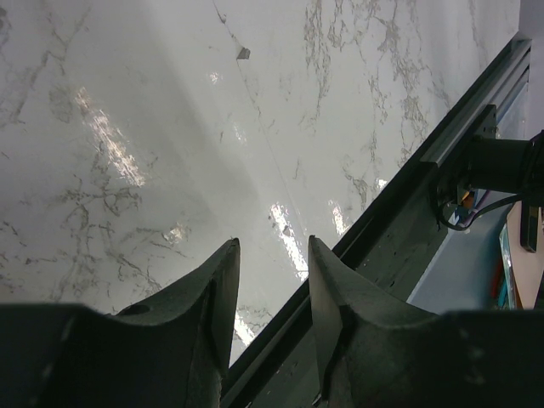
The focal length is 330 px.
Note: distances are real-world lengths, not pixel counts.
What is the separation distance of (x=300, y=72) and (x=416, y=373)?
0.607 ft

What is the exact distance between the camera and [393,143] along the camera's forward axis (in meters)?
0.294

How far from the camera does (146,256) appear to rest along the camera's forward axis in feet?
0.500

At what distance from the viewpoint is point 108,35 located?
124mm

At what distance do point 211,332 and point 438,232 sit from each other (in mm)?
382

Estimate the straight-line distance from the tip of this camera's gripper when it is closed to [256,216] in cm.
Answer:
4.9

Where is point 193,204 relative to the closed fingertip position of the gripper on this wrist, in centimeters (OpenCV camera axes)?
(-3.9, -1.9, 1.5)

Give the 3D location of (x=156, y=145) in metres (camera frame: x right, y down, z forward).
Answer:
(-0.053, -0.026, 0.146)

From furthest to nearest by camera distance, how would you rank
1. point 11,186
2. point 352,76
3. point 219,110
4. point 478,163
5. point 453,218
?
point 453,218 > point 478,163 > point 352,76 > point 219,110 > point 11,186

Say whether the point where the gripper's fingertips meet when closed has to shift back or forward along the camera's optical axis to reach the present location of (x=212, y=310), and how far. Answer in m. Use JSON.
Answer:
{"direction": "back", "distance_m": 0.067}

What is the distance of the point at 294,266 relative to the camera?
9.04 inches

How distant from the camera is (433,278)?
1.399 ft

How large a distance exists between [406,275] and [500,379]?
0.358 metres

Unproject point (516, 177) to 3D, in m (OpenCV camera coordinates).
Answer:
(0.264, -0.031, 0.364)

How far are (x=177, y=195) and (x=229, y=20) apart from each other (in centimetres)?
8.7

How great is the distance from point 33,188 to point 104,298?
5.4 cm

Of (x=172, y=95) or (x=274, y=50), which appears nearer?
(x=172, y=95)

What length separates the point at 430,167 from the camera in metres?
0.359

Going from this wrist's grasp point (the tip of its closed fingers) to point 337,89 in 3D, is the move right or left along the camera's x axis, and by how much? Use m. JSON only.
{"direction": "right", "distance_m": 0.043}

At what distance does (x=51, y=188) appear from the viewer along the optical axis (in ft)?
0.398

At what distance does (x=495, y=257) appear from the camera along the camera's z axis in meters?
0.644

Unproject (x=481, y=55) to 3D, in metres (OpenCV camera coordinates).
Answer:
(0.252, -0.184, 0.406)

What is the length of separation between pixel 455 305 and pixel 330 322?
535 mm

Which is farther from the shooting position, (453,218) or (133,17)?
(453,218)

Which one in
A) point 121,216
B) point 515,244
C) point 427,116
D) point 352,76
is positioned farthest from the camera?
point 515,244

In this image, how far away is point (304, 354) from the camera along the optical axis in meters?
0.256

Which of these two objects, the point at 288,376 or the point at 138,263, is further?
the point at 288,376
